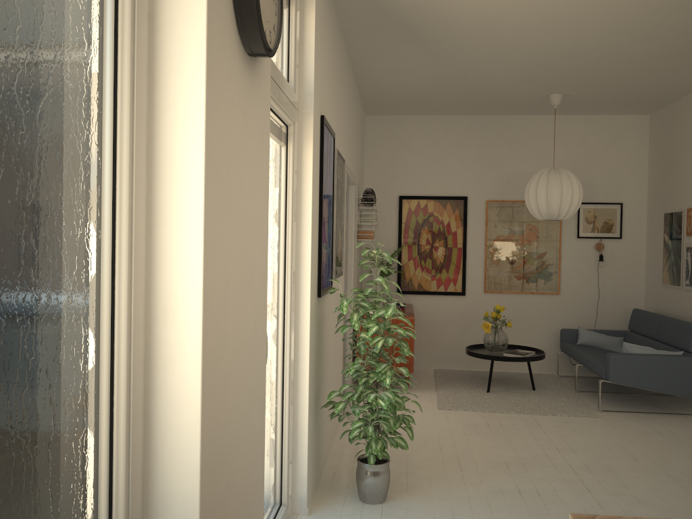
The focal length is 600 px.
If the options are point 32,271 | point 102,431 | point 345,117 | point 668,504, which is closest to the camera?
point 32,271

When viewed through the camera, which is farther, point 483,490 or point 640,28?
point 640,28

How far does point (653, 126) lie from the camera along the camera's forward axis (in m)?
6.52

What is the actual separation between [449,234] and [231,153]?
17.9ft

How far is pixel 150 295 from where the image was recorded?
142cm

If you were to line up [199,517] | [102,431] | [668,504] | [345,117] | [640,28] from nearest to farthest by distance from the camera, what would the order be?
1. [102,431]
2. [199,517]
3. [668,504]
4. [640,28]
5. [345,117]

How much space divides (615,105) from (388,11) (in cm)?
350

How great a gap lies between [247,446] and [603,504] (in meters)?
2.37

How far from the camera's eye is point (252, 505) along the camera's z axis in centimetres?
192

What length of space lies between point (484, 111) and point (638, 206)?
2.02 metres

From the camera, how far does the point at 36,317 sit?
3.46 ft

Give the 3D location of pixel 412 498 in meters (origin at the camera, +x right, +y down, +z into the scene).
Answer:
(0.37, 1.35, 3.32)

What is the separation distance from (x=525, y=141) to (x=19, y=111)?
6.41 meters

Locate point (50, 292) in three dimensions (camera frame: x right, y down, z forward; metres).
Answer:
(-0.54, 0.07, 1.10)

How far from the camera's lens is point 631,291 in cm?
669

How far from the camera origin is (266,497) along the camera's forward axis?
2666 millimetres

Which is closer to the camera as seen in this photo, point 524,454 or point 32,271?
point 32,271

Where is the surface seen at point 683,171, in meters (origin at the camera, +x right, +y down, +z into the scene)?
(3.27, -0.81, 5.81)

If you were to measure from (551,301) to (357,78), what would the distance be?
11.0 ft

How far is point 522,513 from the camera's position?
315 cm

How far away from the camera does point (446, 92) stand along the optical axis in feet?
19.1

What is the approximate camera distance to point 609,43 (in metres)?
4.37

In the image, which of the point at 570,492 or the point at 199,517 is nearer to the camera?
the point at 199,517
